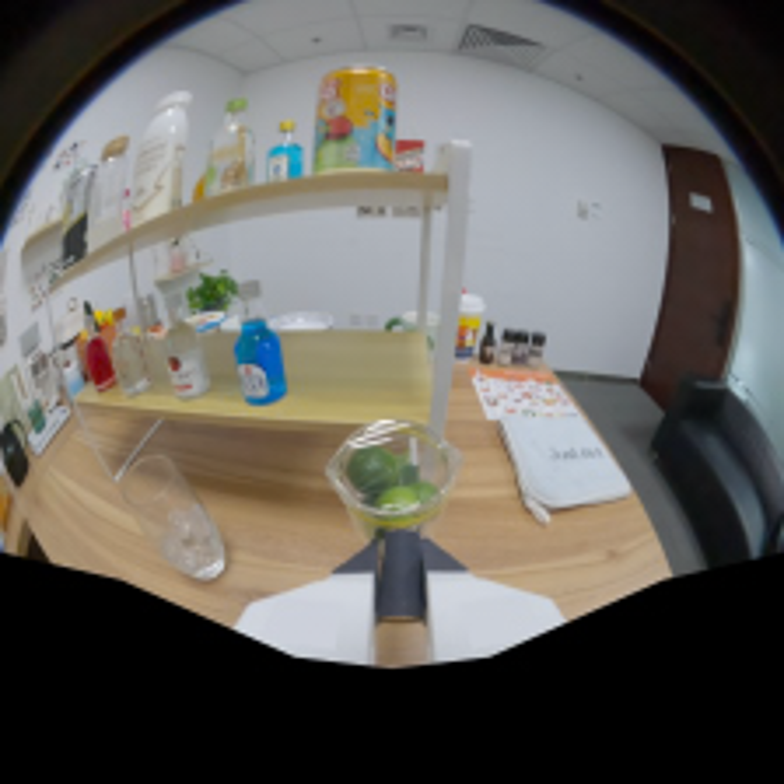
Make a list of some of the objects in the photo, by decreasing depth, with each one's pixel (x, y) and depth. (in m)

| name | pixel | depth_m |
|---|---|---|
| green potted plant | [218, 292] | 1.273 |
| small dark bottle | [488, 348] | 0.659 |
| clear glass bottle | [519, 351] | 0.657 |
| clear glass bottle | [187, 365] | 0.225 |
| clear glass bottle | [285, 162] | 0.216 |
| blue liquid bottle | [257, 351] | 0.214 |
| clear drinking glass | [162, 502] | 0.171 |

